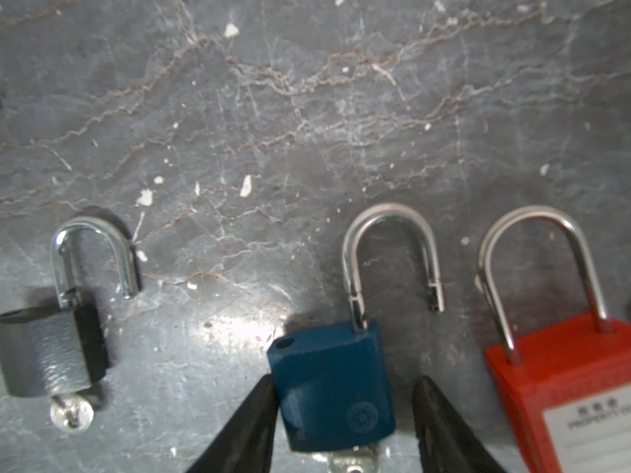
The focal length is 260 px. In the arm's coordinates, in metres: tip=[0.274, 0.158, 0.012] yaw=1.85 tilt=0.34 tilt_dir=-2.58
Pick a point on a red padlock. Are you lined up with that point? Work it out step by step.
Red padlock: pixel (579, 389)
Spot straight below the gripper: (343, 387)
Offset right in the picture ≈ 0.066 m
Offset up in the picture ≈ 0.015 m
Picture right, in the arm's axes = (cos(yaw), sin(yaw)) = (cos(1.85), sin(1.85)) = (-0.276, 0.961)
Picture up, in the arm's axes = (-sin(yaw), cos(yaw)) = (-0.961, -0.276)
Move = offset right · picture right + offset up · picture up = 0.066 · (-0.276, 0.961) + 0.015 · (-0.961, -0.276) = (-0.033, 0.059) m
Goal = tip + move = (0.274, 0.158) + (-0.033, 0.059) = (0.241, 0.217) m
Distance to move = √((-0.033)² + 0.059²) = 0.068 m
Lined up (within 0.02 m)? 0.068 ≥ 0.02, so no
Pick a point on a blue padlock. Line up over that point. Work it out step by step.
Blue padlock: pixel (332, 385)
Spot straight below the gripper: (343, 387)
Offset right in the picture ≈ -0.002 m
Offset up in the picture ≈ 0.008 m
Picture right, in the arm's axes = (cos(yaw), sin(yaw)) = (cos(1.85), sin(1.85)) = (-0.276, 0.961)
Picture up, in the arm's axes = (-sin(yaw), cos(yaw)) = (-0.961, -0.276)
Move = offset right · picture right + offset up · picture up = -0.002 · (-0.276, 0.961) + 0.008 · (-0.961, -0.276) = (-0.007, -0.004) m
Goal = tip + move = (0.274, 0.158) + (-0.007, -0.004) = (0.267, 0.154) m
Distance to move = √((-0.007)² + (-0.004)²) = 0.008 m
Already lined up (within 0.02 m)? 0.008 < 0.02, so yes
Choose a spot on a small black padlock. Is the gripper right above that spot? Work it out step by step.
Small black padlock: pixel (46, 347)
Spot straight below the gripper: (343, 387)
Offset right in the picture ≈ -0.104 m
Offset up in the picture ≈ 0.013 m
Picture right, in the arm's axes = (cos(yaw), sin(yaw)) = (cos(1.85), sin(1.85)) = (-0.276, 0.961)
Picture up, in the arm's axes = (-sin(yaw), cos(yaw)) = (-0.961, -0.276)
Move = offset right · picture right + offset up · picture up = -0.104 · (-0.276, 0.961) + 0.013 · (-0.961, -0.276) = (0.016, -0.104) m
Goal = tip + move = (0.274, 0.158) + (0.016, -0.104) = (0.290, 0.054) m
Distance to move = √(0.016² + (-0.104)²) = 0.105 m
Lined up (within 0.02 m)? 0.105 ≥ 0.02, so no
